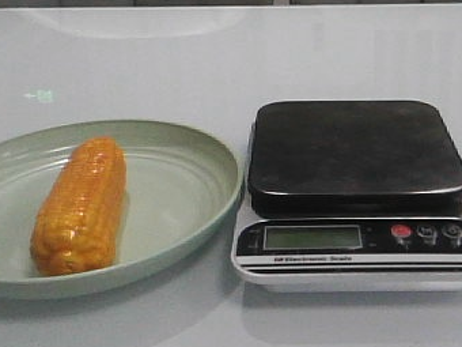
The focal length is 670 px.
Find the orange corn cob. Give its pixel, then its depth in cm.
(79, 221), 35.1 cm
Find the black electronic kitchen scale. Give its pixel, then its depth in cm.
(355, 195), 39.4 cm
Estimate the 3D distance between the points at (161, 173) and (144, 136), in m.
0.038
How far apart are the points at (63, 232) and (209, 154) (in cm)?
15.0
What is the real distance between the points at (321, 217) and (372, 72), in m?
0.340
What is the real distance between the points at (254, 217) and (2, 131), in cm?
29.6
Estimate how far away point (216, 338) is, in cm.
34.2
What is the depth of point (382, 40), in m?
0.817
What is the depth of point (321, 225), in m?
0.390
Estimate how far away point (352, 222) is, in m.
0.388
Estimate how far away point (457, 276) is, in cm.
34.4
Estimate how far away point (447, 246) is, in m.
0.371
